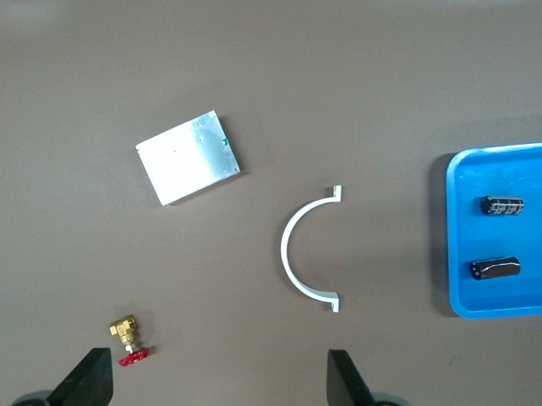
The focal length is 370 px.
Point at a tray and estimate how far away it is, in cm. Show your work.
Pixel: (505, 241)
Edges: (493, 147), (493, 317)
Apparent span = 317 - 147 = 170 px
True span ~ 26.2 cm
Depth = focal length * true span / apparent span = 370 * 26.2 / 170 = 57.0 cm
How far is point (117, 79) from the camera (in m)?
0.57
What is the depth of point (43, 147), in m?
0.59
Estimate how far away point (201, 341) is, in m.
0.62
